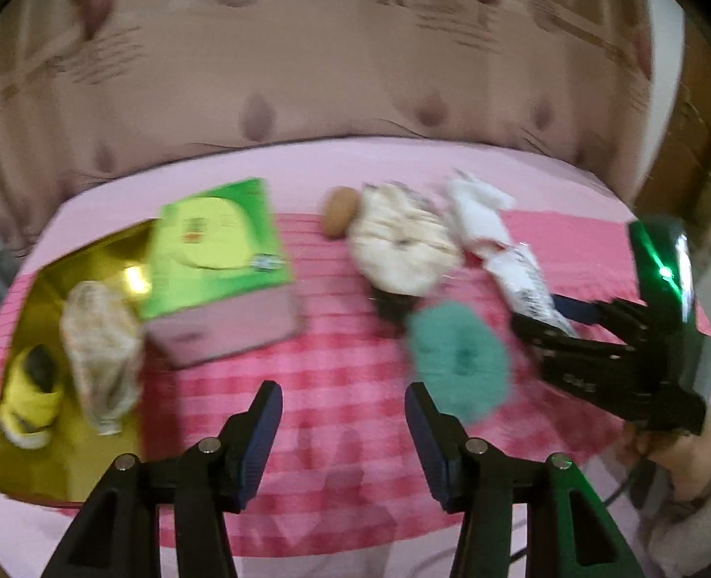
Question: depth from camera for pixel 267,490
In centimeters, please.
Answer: Approximately 13.7 cm.

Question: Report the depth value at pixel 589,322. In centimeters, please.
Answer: It's about 19.7 cm away.

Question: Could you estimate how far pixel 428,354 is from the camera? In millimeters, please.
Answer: The depth is 176 mm.

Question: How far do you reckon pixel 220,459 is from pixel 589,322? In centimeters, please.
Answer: They're about 27.2 cm apart.

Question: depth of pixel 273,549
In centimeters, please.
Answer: About 11.2 cm.

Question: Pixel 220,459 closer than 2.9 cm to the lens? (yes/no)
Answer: No

